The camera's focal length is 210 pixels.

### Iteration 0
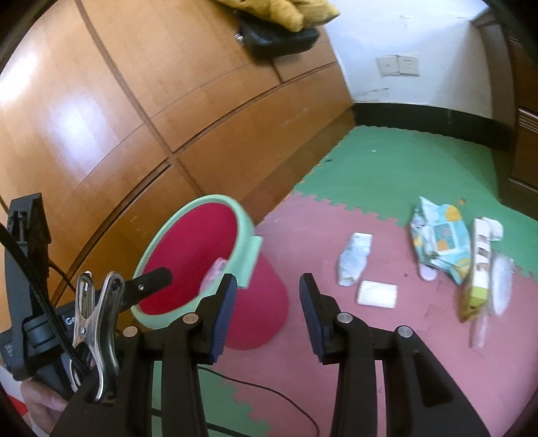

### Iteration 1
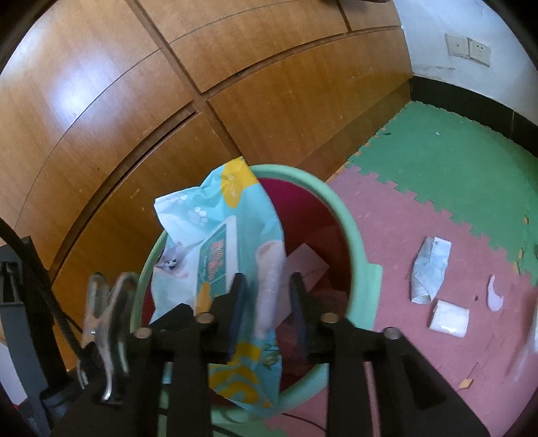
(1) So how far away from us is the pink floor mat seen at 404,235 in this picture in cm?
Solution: 35.3 centimeters
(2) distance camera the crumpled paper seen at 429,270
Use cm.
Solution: 27.1 centimeters
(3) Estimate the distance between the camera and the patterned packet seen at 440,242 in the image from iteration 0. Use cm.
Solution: 32.3 centimeters
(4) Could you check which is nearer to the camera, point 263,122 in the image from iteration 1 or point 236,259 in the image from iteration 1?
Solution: Point 236,259 in the image from iteration 1
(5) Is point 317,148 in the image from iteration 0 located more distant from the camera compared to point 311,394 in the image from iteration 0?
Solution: Yes
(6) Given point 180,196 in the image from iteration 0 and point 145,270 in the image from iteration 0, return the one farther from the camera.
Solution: Point 180,196 in the image from iteration 0
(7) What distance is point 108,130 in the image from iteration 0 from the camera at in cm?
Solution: 28.7 centimeters
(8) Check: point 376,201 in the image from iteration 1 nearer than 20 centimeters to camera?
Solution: No
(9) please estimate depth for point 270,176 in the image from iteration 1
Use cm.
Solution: 21.0 centimeters
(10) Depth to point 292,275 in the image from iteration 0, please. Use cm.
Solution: 48.6 centimeters
